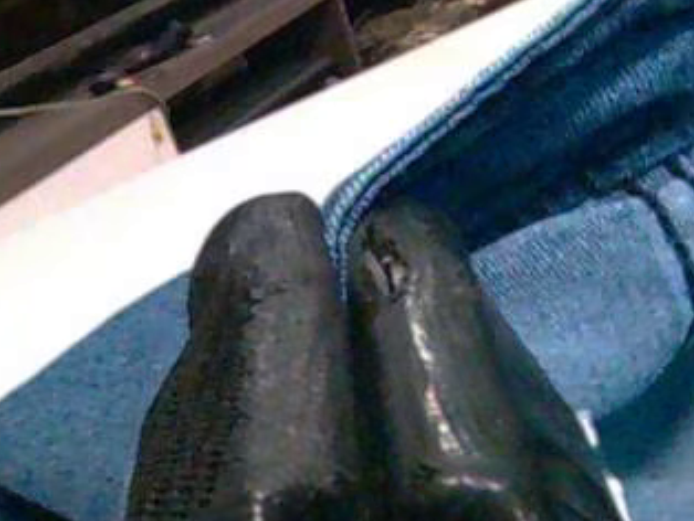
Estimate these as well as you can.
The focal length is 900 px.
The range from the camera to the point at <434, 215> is 88 millimeters.
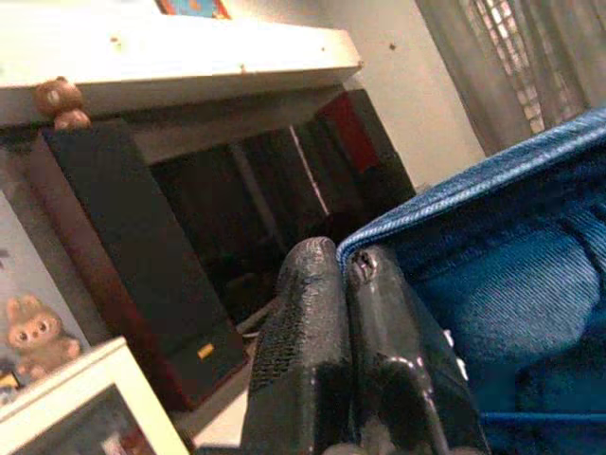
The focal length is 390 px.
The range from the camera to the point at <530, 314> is 96 millimeters.
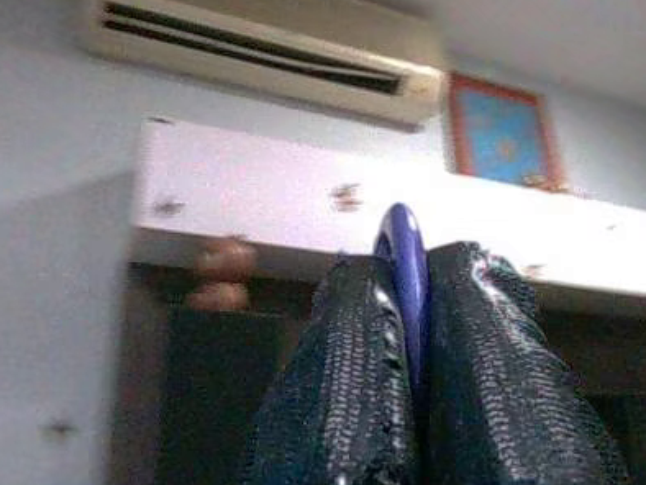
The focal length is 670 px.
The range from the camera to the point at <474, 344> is 70 millimeters.
